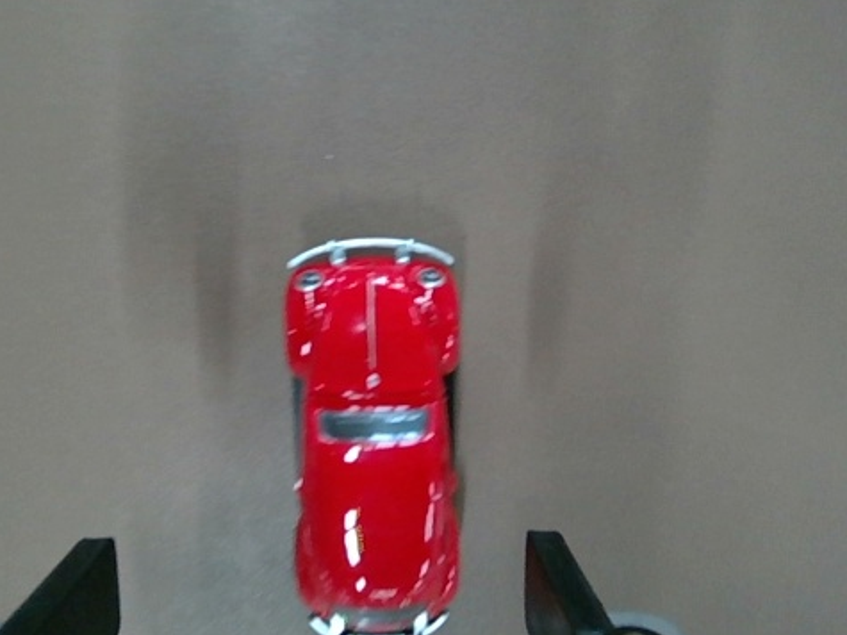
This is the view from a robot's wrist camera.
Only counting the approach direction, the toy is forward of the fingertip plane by 0.5 cm.
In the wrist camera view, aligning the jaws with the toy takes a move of 1.1 cm to the right and 2.3 cm up.
